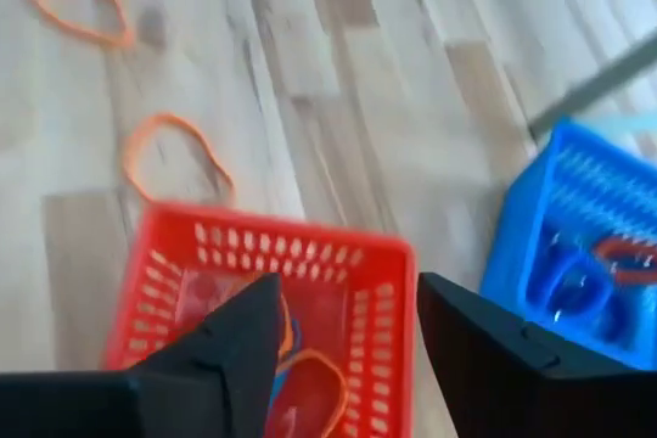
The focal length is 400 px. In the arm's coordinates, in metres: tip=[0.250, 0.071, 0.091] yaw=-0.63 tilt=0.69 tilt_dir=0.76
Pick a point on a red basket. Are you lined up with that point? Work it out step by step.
Red basket: pixel (324, 304)
Going straight down, the gripper lands at: (310, 315)
Offset right in the image: about 0.007 m
Offset up in the image: about 0.006 m
Image right, in the arm's axes = (cos(yaw), sin(yaw)) = (cos(-0.63), sin(-0.63)) = (0.808, -0.589)
Image up, in the arm's axes = (-sin(yaw), cos(yaw)) = (0.589, 0.808)
Move = offset right * image right + offset up * image up = 0.007 * (0.808, -0.589) + 0.006 * (0.589, 0.808) = (0.009, 0.001) m
New position = tip + move = (0.250, 0.071) + (0.009, 0.001) = (0.259, 0.072) m
Length of the move = sqrt(0.009^2 + 0.001^2) = 0.009 m
Lined up (within 0.02 m)? 0.009 < 0.02, so yes
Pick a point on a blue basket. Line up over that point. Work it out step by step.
Blue basket: pixel (604, 243)
Going straight down, the gripper lands at: (310, 315)
Offset right in the image: about 0.188 m
Offset up in the image: about 0.046 m
Image right, in the arm's axes = (cos(yaw), sin(yaw)) = (cos(-0.63), sin(-0.63)) = (0.808, -0.589)
Image up, in the arm's axes = (-sin(yaw), cos(yaw)) = (0.589, 0.808)
Move = offset right * image right + offset up * image up = 0.188 * (0.808, -0.589) + 0.046 * (0.589, 0.808) = (0.179, -0.074) m
New position = tip + move = (0.250, 0.071) + (0.179, -0.074) = (0.429, -0.003) m
Length of the move = sqrt(0.179^2 + (-0.074)^2) = 0.194 m
Lined up to begin with (within 0.02 m)? 0.194 >= 0.02, so no
